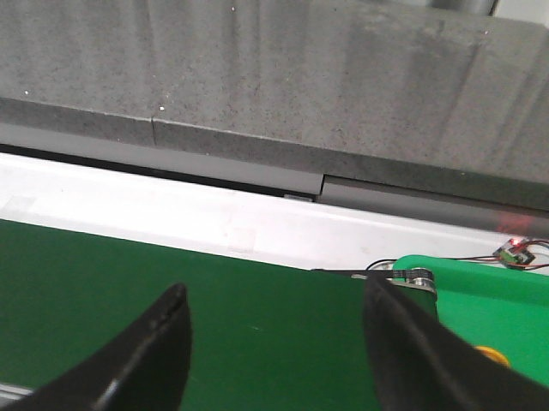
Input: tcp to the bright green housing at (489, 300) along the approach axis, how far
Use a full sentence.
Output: Measured along the approach axis, the fingertips are short of the bright green housing at (489, 300) by 30.4cm.
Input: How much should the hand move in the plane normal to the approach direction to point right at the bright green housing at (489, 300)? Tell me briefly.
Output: Move 23.5cm right and 20.3cm down.
